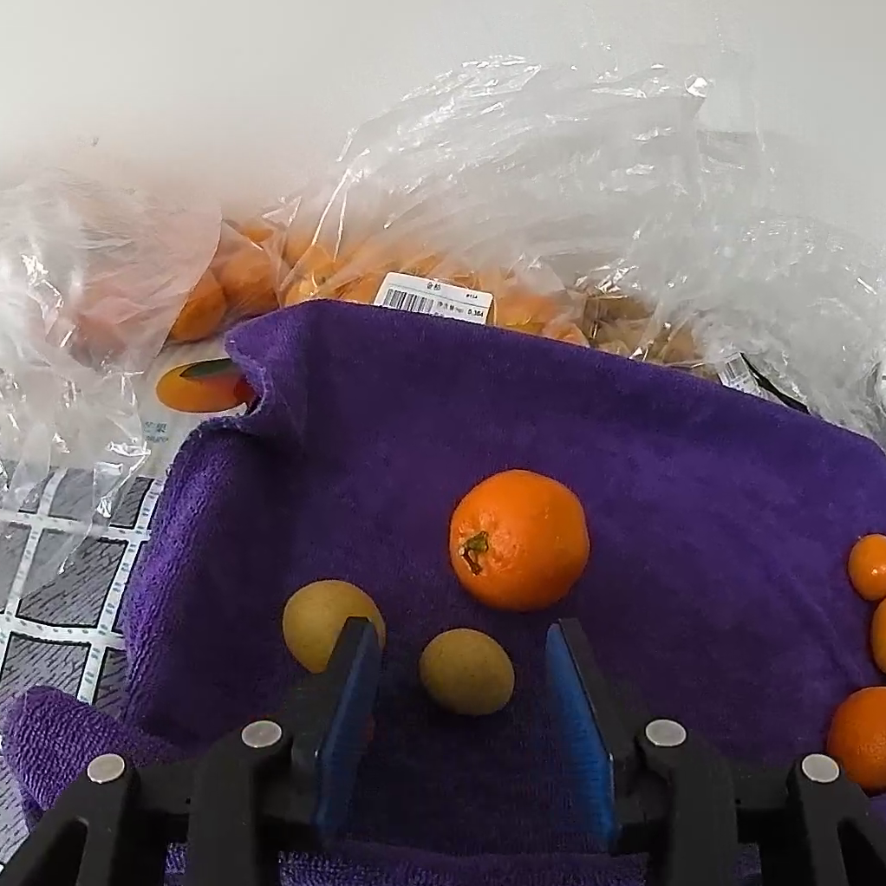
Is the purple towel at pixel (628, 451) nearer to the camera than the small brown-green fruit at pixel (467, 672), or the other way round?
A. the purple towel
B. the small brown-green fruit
B
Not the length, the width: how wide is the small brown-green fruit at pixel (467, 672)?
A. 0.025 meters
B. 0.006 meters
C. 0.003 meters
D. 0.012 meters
A
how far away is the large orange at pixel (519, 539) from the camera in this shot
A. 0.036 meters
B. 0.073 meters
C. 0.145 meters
C
